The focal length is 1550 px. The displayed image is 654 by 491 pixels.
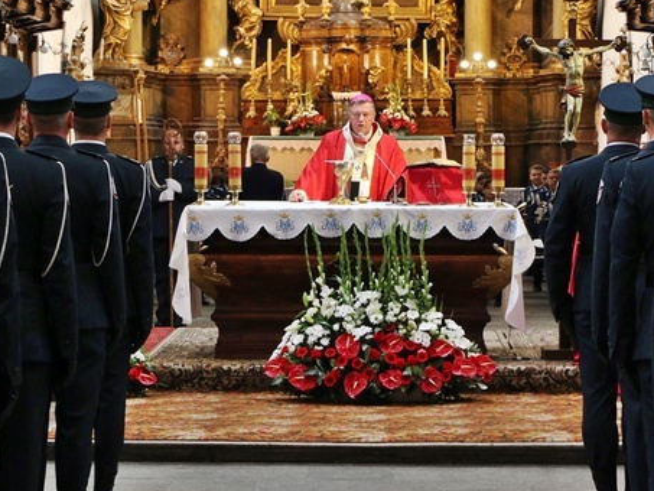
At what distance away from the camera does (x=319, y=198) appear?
41.2 ft

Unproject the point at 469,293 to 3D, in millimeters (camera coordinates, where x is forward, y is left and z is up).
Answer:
(11435, -1056, -357)

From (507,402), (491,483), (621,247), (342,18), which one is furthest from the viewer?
(342,18)

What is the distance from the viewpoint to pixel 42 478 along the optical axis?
6035 millimetres

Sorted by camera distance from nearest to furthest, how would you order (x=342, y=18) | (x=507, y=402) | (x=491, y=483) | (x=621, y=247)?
1. (x=621, y=247)
2. (x=491, y=483)
3. (x=507, y=402)
4. (x=342, y=18)

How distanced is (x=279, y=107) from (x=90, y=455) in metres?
16.3

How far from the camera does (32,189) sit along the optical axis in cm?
570

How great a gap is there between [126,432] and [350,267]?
2.30m

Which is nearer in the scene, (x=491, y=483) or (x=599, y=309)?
(x=599, y=309)

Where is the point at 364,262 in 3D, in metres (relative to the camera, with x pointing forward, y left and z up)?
(11.42, -0.28, -0.12)

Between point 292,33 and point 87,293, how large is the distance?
673 inches

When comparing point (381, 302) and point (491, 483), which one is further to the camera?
point (381, 302)

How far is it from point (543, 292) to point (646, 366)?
13.0m

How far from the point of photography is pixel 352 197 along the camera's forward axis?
12.2 meters

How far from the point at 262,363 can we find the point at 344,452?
8.57 ft

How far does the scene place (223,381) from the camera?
10.7 m

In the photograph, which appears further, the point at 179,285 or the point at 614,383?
the point at 179,285

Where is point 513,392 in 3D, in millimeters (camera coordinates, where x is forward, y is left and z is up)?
(10664, -1285, -1011)

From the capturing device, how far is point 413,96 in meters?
22.5

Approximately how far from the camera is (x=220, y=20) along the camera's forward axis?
75.0ft

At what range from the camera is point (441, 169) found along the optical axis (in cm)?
1187

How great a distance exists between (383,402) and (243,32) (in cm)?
1373

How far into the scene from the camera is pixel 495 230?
36.9 ft
